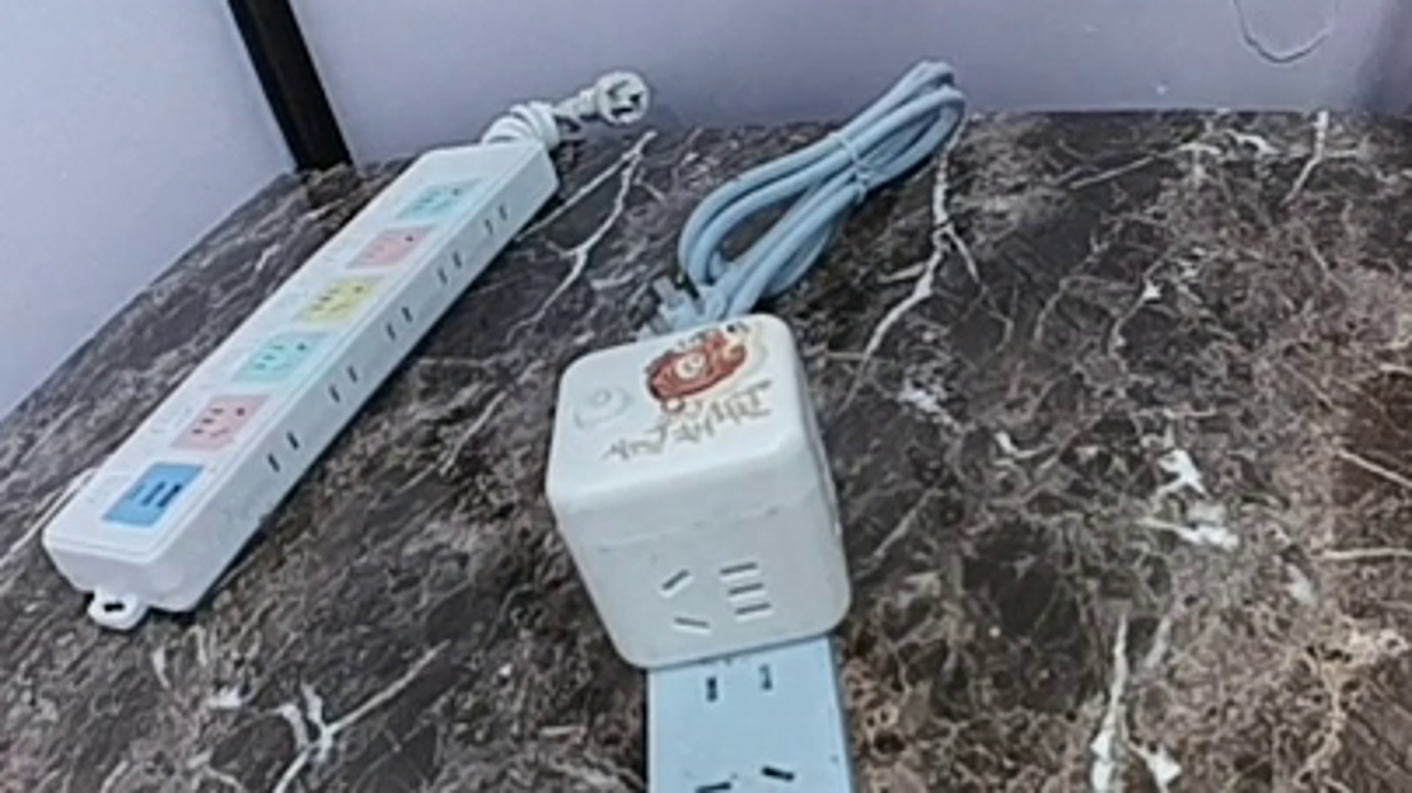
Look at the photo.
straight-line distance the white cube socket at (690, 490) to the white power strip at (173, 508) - 243 millimetres.
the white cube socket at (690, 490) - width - 57 millimetres.
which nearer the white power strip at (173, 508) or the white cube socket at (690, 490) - The white cube socket.
